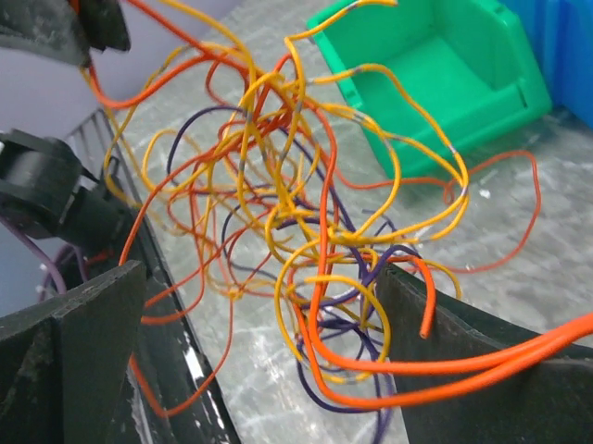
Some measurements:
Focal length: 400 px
Could you estimate how far pixel 255,239 is from the camera? A rough figure will do. Spell it out. -> Thirty-eight centimetres
Could you estimate how far pixel 118,349 is from the camera? A rough figure will do. Spell it out. -> Twelve centimetres
Could you estimate how far pixel 60,325 is from the camera? A rough figure will do. Spell it out. -> Nine centimetres
